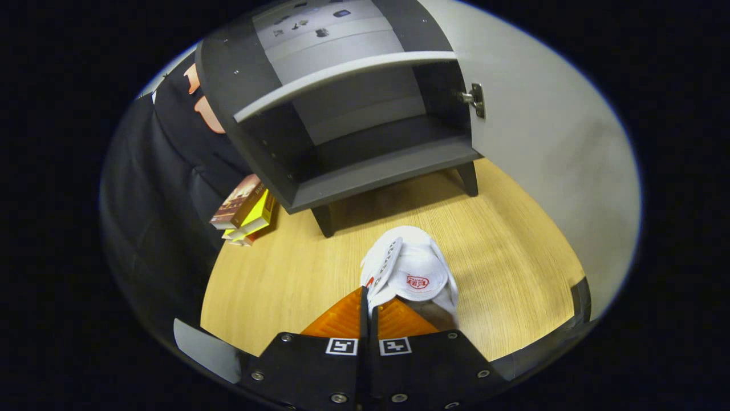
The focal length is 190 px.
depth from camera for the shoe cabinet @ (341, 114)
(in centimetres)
~44.4 cm.
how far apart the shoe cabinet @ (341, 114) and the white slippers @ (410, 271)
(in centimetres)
~48.7 cm.
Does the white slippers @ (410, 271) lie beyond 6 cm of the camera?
Yes.
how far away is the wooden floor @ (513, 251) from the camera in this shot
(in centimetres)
~22.8 cm.
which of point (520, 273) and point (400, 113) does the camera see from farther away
Point (400, 113).
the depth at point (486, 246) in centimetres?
~25.5 cm.
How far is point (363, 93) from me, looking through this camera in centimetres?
~40.3 cm.
